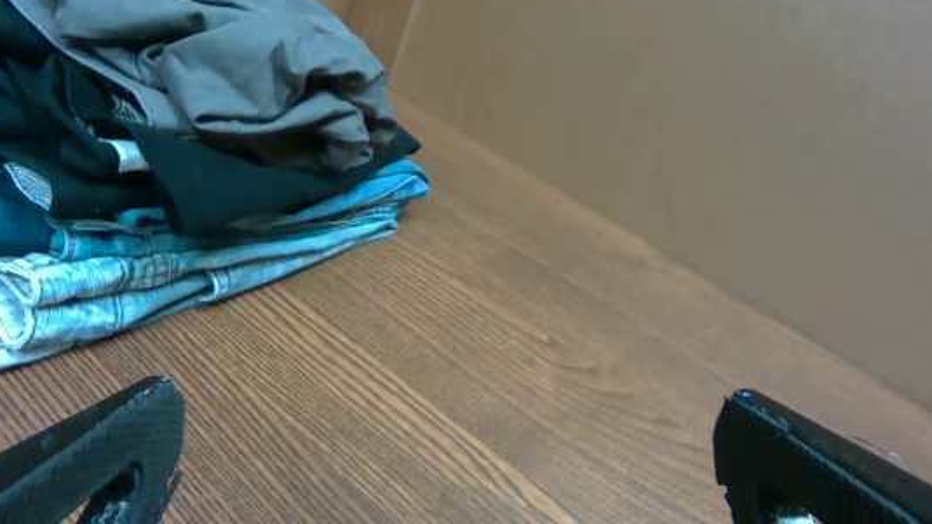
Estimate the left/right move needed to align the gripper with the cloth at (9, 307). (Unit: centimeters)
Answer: To be in line with the cloth at (9, 307), the fingertips should slide 19.2cm left.
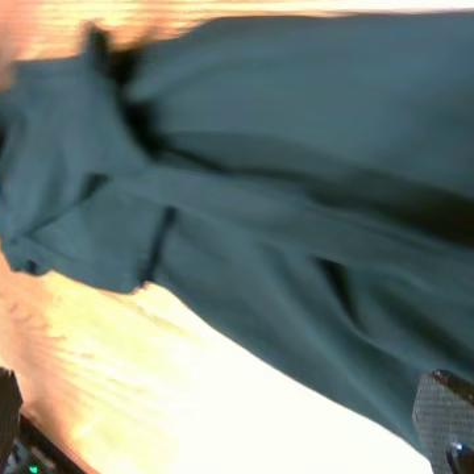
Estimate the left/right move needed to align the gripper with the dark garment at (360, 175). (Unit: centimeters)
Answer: To be in line with the dark garment at (360, 175), the fingertips should slide 6.7cm right.
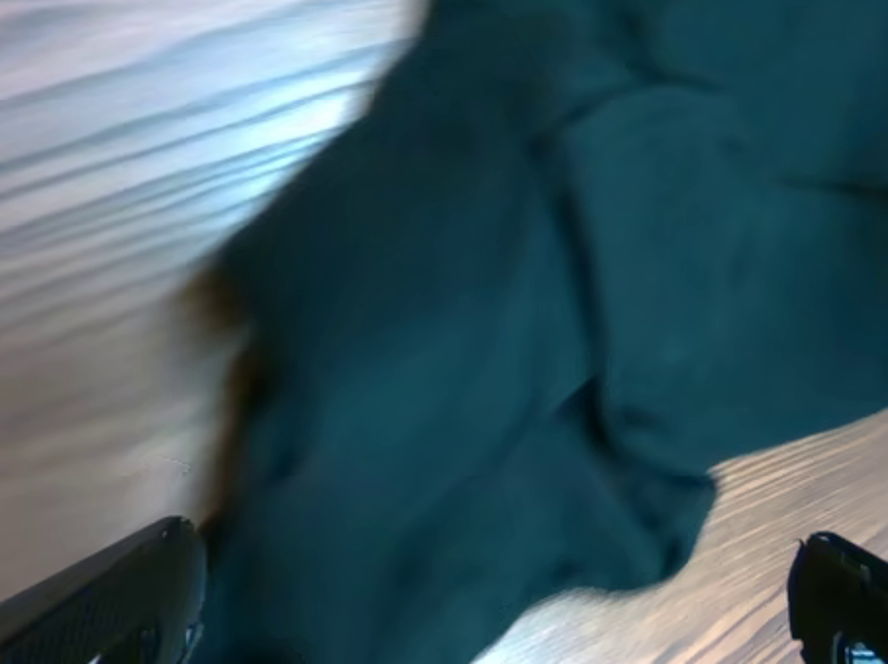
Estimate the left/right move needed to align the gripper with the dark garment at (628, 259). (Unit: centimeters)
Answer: To be in line with the dark garment at (628, 259), the fingertips should slide 5.3cm right.
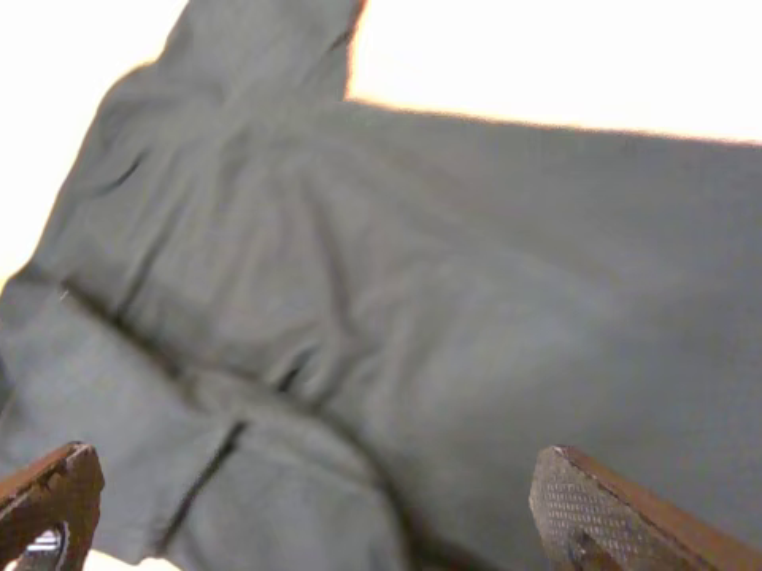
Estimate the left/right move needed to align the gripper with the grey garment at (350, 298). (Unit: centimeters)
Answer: To be in line with the grey garment at (350, 298), the fingertips should slide 1.7cm right.
